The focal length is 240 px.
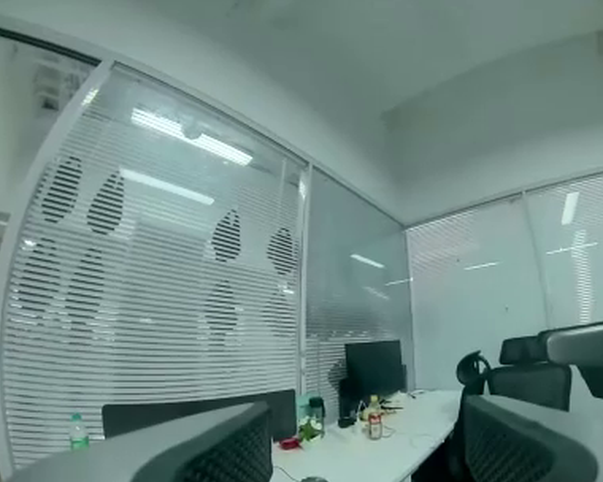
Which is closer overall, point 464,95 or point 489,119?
point 489,119

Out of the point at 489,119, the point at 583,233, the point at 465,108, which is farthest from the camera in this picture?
the point at 465,108

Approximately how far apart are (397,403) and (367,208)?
1505 millimetres

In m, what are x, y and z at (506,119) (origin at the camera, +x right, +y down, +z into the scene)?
(1.798, -1.263, 1.658)

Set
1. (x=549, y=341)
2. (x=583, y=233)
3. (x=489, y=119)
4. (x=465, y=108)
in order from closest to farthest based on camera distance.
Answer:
1. (x=549, y=341)
2. (x=583, y=233)
3. (x=489, y=119)
4. (x=465, y=108)

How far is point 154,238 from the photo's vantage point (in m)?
0.962

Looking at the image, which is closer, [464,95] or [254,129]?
[254,129]

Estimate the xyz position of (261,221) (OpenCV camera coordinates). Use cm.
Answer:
(-21.1, -10.4, 129.8)

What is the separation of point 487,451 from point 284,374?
3.922 ft

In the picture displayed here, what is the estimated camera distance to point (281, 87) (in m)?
1.608

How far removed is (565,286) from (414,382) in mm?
1469

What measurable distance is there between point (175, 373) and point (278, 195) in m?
1.010

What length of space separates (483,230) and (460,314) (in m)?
0.748

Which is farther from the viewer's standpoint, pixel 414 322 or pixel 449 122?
pixel 449 122

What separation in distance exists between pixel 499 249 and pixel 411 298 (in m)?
0.884

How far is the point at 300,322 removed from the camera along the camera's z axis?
47.53 inches

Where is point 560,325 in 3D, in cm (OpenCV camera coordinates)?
(171.7, 50.8, 93.4)

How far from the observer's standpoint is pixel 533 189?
53.51 inches

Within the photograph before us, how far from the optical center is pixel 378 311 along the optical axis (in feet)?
5.372

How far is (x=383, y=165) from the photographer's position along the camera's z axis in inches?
89.85

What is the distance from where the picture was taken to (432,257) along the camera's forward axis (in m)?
1.928

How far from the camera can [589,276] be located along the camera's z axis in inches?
34.43

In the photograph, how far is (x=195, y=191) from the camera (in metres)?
1.128
